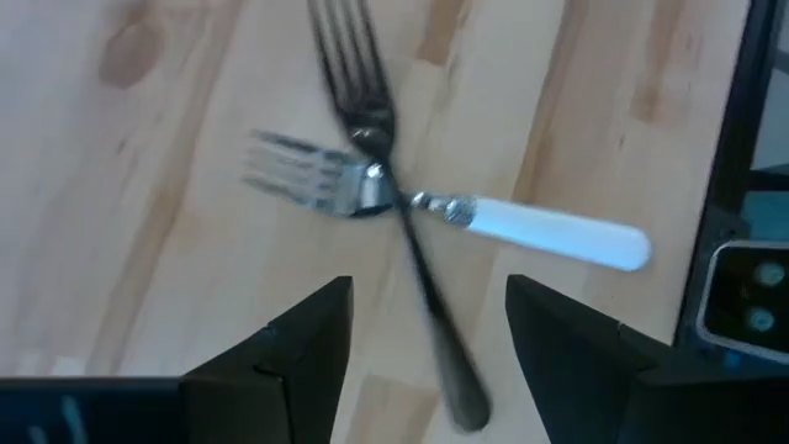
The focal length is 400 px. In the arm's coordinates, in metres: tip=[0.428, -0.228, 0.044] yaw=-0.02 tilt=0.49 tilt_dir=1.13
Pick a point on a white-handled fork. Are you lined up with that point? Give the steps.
White-handled fork: pixel (541, 231)
Going straight down, the gripper lands at: (395, 285)
Offset right in the image ≈ 0.064 m
Offset up in the image ≈ 0.022 m
Image right, in the arm's axes = (cos(yaw), sin(yaw)) = (cos(-0.02), sin(-0.02)) = (1.000, -0.020)
Image up, in the arm's axes = (-sin(yaw), cos(yaw)) = (0.020, 1.000)
Move = offset right × image right + offset up × image up = 0.064 × (1.000, -0.020) + 0.022 × (0.020, 1.000) = (0.064, 0.021) m
New position = tip + move = (0.428, -0.228) + (0.064, 0.021) = (0.492, -0.207) m
Length of the move = √(0.064² + 0.021²) = 0.067 m
Lined up (within 0.02 m)? 0.067 ≥ 0.02, so no
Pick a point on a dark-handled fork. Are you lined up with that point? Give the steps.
Dark-handled fork: pixel (413, 247)
Going straight down, the gripper lands at: (395, 285)
Offset right in the image ≈ 0.007 m
Offset up in the image ≈ 0.015 m
Image right, in the arm's axes = (cos(yaw), sin(yaw)) = (cos(-0.02), sin(-0.02)) = (1.000, -0.020)
Image up, in the arm's axes = (-sin(yaw), cos(yaw)) = (0.020, 1.000)
Move = offset right × image right + offset up × image up = 0.007 × (1.000, -0.020) + 0.015 × (0.020, 1.000) = (0.007, 0.015) m
New position = tip + move = (0.428, -0.228) + (0.007, 0.015) = (0.435, -0.213) m
Length of the move = √(0.007² + 0.015²) = 0.017 m
Lined up (within 0.02 m)? 0.017 < 0.02, so yes
